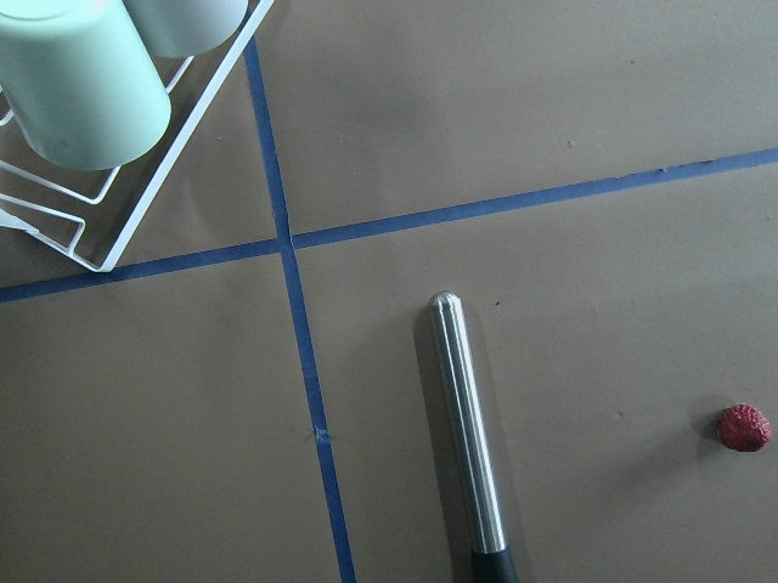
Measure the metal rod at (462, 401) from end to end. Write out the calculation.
Physical span ≈ 17.5 cm
Endpoints: (442, 291), (490, 553)
Apparent span = √((490 - 442)² + (553 - 291)²) = 266 px
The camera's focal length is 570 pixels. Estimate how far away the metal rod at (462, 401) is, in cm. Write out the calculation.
Distance from the camera = focal length × physical span / apparent span = 570 × 17.5 / 266 = 37.5 cm
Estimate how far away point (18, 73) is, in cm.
24.4
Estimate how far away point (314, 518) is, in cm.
38.7
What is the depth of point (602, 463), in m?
0.391
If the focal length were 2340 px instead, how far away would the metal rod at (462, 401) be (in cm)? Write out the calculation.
Distance from the camera = focal length × physical span / apparent span = 2340 × 17.5 / 266 = 153.9 cm
